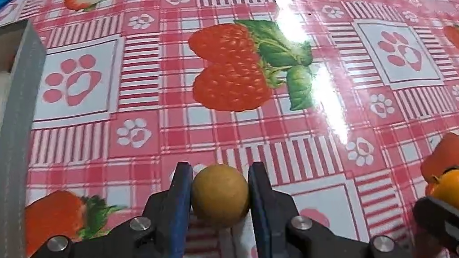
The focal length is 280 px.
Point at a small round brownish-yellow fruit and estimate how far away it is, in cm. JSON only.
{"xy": [220, 195], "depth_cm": 10.2}
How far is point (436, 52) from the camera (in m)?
0.19
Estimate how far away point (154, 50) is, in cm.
18.1
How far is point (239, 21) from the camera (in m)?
0.20
